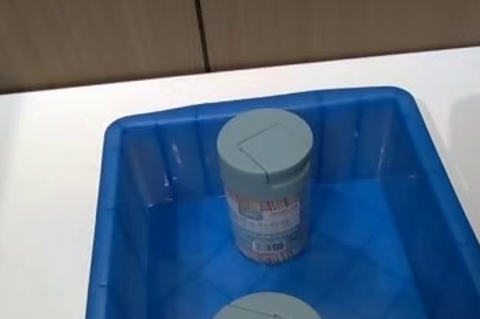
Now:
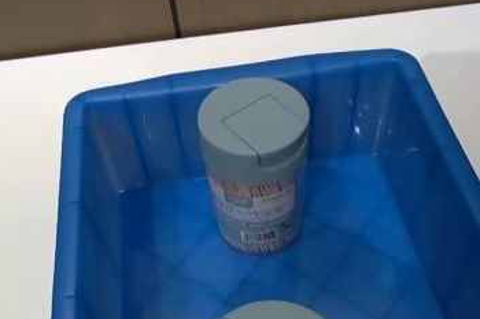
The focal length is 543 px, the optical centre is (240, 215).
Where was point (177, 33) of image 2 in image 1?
[207, 68]
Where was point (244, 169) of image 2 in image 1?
[255, 186]
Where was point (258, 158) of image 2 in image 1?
[267, 176]
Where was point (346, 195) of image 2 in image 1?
[350, 214]
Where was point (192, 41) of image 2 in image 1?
[219, 76]
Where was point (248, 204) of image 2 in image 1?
[259, 217]
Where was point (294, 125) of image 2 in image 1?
[298, 149]
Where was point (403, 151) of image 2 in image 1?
[400, 176]
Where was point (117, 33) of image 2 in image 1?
[153, 67]
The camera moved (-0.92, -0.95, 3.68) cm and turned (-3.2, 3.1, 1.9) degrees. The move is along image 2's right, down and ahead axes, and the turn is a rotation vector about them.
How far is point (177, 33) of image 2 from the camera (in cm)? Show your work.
In image 1: (207, 68)
Lens distortion: small
With the camera's turn undone = (207, 68) rotated by (3.2, -3.1, -1.9) degrees = (171, 36)
Disparity in x = 171 - 177 = -6 px, too small to triangulate
Estimated depth ≈ 39.8 cm
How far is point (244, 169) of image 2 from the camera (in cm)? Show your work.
In image 1: (255, 186)
Lens distortion: small
With the camera's turn undone = (255, 186) rotated by (3.2, -3.1, -1.9) degrees = (224, 155)
Disparity in x = 224 - 244 = -20 px
Pixels from centre = 224 - 240 = -16 px
Depth = (focal length × move right - pixels from centre × move ahead) / disparity = (543 × (-0.92) - (-16) × 3.68) / (-20) = (-499.56 - (-58.88)) / (-20) = -440.68 / (-20) = 22.0 cm
